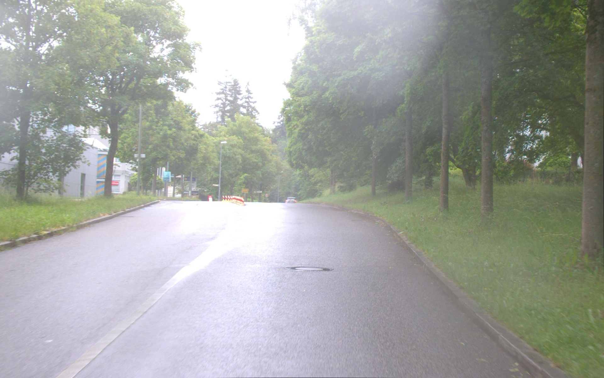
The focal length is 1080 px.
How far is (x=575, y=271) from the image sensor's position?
13599mm

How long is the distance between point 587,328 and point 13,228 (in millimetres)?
15503

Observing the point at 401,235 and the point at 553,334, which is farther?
the point at 401,235

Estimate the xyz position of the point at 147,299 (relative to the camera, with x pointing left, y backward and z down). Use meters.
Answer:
(1.74, -12.28, 1.29)

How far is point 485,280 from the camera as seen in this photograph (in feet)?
42.9

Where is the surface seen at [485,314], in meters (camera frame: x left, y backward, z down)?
(-1.91, -11.11, 1.32)

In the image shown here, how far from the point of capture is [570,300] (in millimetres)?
11175

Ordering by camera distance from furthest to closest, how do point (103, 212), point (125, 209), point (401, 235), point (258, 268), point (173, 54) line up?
point (173, 54), point (125, 209), point (103, 212), point (401, 235), point (258, 268)

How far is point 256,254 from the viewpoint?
18.8m

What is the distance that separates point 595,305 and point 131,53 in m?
39.9

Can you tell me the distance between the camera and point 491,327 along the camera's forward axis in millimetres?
10550

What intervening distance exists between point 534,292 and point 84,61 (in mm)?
30722

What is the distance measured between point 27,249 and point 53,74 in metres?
19.8

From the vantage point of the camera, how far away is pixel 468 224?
25.8m

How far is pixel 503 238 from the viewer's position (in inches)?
835

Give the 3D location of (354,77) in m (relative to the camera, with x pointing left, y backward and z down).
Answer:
(-2.14, -42.13, -4.16)

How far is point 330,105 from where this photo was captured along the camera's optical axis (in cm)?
5484

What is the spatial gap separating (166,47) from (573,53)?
28709 millimetres

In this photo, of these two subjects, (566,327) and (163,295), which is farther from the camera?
(163,295)

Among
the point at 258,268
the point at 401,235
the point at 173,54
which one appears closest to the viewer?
the point at 258,268

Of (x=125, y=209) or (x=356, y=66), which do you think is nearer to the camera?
(x=125, y=209)

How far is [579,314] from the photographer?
32.5 ft

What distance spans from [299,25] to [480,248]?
4760cm
